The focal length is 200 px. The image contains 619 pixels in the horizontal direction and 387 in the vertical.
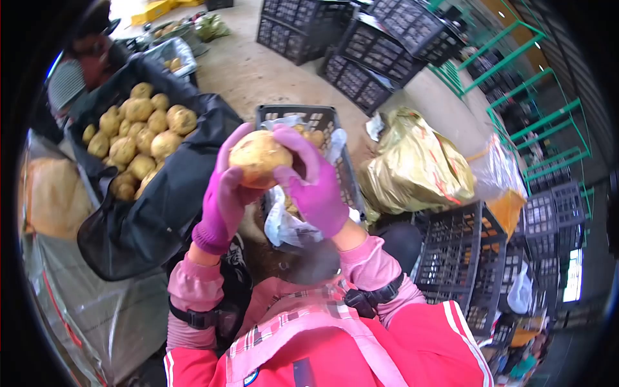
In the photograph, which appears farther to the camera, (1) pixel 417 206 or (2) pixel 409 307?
(1) pixel 417 206

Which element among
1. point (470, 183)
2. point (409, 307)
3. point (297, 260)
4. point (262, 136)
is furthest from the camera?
point (297, 260)

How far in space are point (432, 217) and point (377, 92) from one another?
0.789 metres

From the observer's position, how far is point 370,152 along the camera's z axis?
111.8 centimetres

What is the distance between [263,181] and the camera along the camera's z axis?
247 millimetres

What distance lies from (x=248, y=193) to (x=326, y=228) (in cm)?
12.5

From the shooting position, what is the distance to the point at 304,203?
0.253 meters

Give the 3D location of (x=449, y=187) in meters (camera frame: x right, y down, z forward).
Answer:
(0.395, -0.065, 0.503)

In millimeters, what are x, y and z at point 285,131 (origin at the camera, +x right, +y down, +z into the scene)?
(-40, -95, 229)

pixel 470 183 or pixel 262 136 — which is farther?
pixel 470 183

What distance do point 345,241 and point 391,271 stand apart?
9.8 centimetres

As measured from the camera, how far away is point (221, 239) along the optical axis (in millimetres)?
229

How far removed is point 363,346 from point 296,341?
7.9 centimetres

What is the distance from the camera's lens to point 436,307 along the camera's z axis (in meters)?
0.248

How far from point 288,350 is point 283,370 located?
0.037 m

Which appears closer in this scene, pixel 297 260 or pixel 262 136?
pixel 262 136

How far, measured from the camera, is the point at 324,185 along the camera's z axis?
0.835ft

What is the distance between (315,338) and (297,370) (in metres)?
0.054

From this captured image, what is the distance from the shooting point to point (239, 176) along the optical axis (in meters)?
0.218

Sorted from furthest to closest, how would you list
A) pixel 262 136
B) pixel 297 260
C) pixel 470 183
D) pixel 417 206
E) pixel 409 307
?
pixel 297 260 > pixel 417 206 > pixel 470 183 > pixel 409 307 > pixel 262 136

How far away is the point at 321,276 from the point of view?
807mm

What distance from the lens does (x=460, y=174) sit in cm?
57.9

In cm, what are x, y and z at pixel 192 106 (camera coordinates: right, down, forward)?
(-28.3, -23.0, 33.5)
